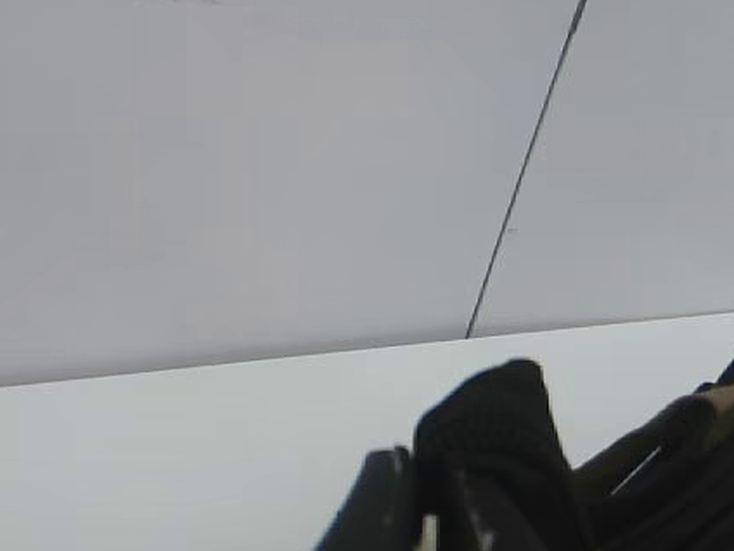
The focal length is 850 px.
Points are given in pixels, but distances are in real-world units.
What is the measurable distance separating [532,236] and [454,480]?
53.8cm

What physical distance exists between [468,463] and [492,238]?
0.512 metres

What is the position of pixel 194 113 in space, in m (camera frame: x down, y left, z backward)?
(-0.089, 0.094, -0.476)

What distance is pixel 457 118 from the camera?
1.794 ft

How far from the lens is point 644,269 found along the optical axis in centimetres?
69.9

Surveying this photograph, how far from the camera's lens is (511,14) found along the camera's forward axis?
0.522m

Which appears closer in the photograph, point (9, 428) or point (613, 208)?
point (9, 428)

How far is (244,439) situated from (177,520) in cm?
7.2

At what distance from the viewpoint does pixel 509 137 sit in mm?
572

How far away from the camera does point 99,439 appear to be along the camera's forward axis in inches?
18.74

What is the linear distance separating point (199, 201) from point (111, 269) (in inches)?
2.52

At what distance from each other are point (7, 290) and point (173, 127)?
0.423 ft

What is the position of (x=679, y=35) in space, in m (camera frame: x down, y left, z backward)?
(-0.166, -0.216, -0.581)

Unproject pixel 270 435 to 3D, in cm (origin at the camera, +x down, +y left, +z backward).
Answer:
(9.5, 5.7, -50.5)

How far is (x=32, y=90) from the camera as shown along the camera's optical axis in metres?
0.436

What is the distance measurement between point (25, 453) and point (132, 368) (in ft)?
0.330

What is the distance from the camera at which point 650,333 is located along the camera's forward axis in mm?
695

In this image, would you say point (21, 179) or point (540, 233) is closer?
point (21, 179)

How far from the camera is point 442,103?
53.6 centimetres

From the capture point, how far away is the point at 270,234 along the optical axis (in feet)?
1.760
